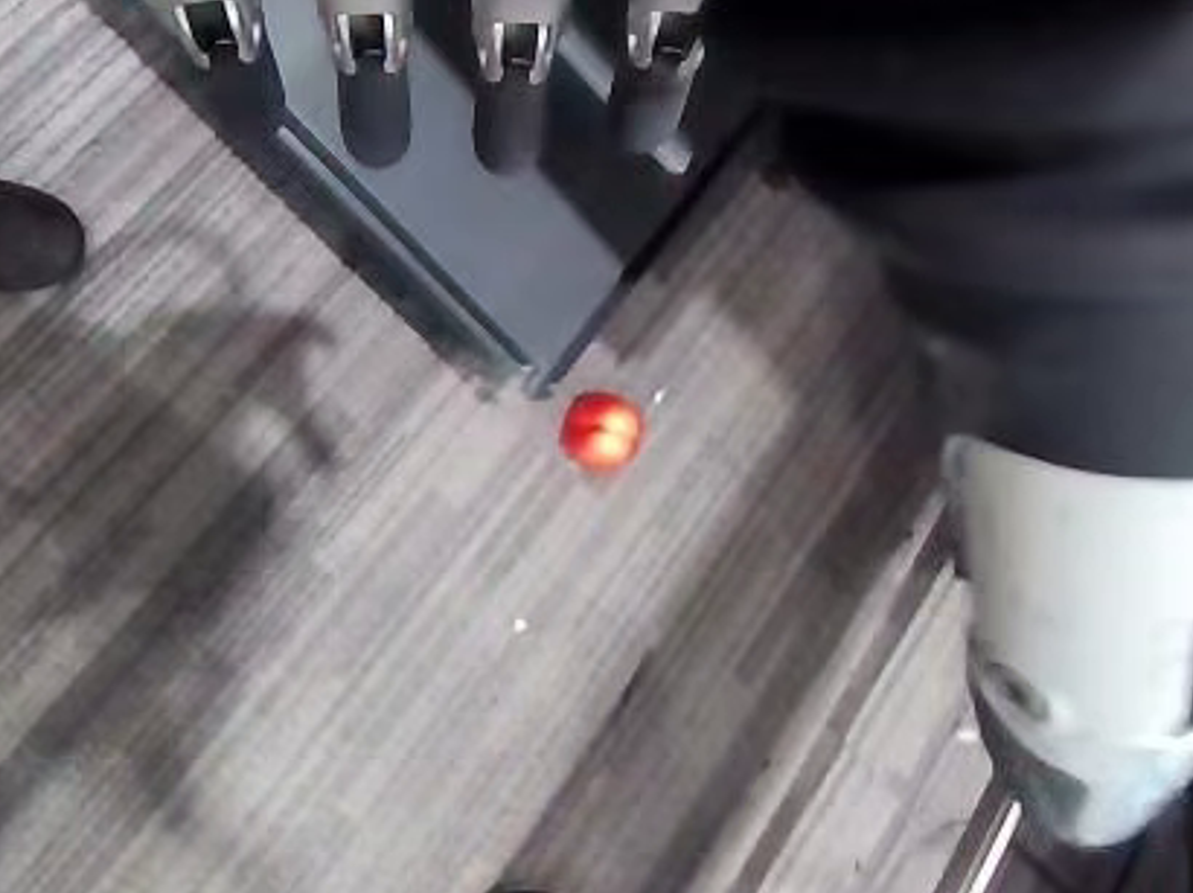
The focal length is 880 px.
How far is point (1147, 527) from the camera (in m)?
0.084
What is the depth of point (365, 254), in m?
0.674
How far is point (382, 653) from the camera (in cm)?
67.4
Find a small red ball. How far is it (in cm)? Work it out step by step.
Position in the image: (600, 437)
Edge pixels: (563, 431), (641, 431)
Size in the image = 641 - 563 = 78 px
Physical size: about 6.1 cm
Distance = focal length * physical size / size in the image = 880 * 6.1 / 78 = 68.8 cm
